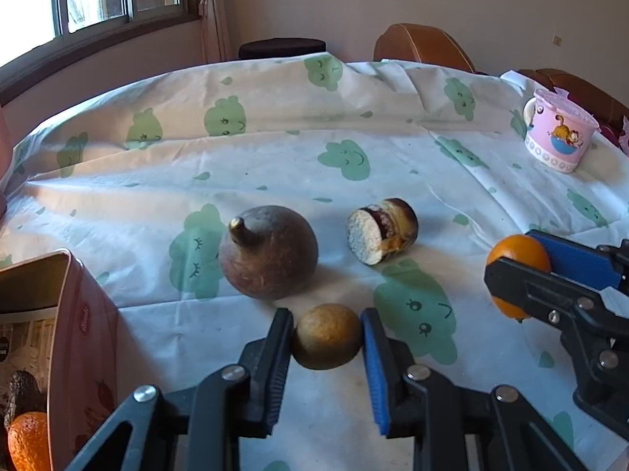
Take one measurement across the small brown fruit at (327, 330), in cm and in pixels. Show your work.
True size ≈ 2.5 cm
Opposite edges: (327, 303), (327, 369)
Apparent size = 369 − 303 = 66 px
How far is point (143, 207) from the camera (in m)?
0.19
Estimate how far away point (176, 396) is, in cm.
7.0
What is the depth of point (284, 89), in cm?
28.4
